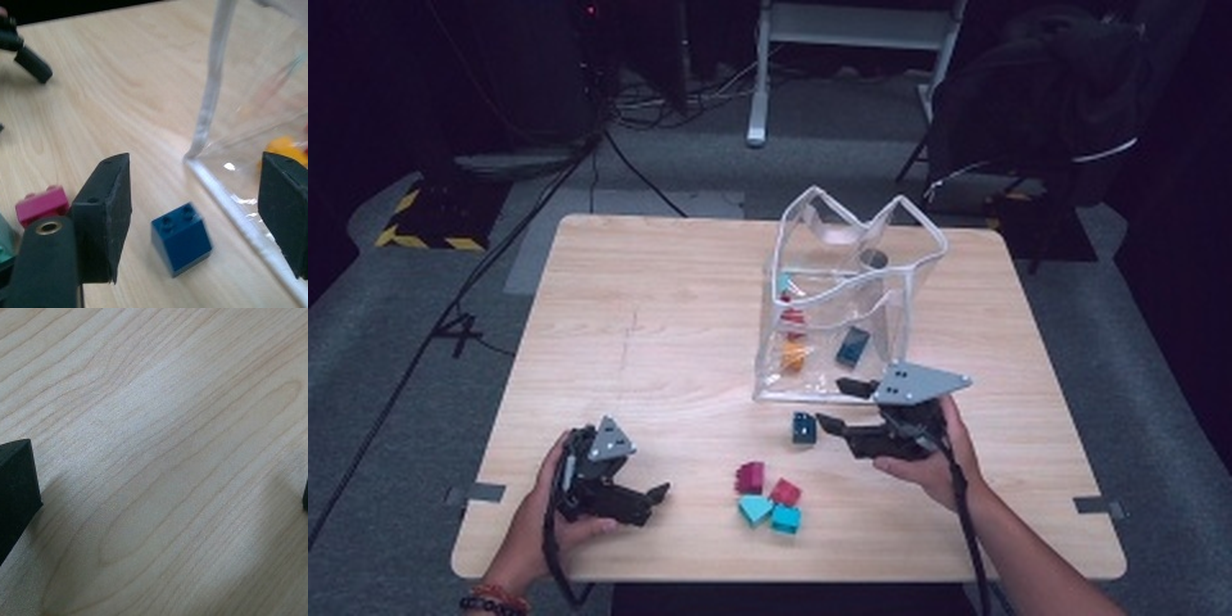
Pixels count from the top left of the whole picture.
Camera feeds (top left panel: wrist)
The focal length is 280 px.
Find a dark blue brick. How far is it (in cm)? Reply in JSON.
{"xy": [181, 235], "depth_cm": 17.9}
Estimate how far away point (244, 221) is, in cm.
21.3
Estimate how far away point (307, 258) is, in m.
0.072
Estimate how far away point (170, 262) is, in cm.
17.8
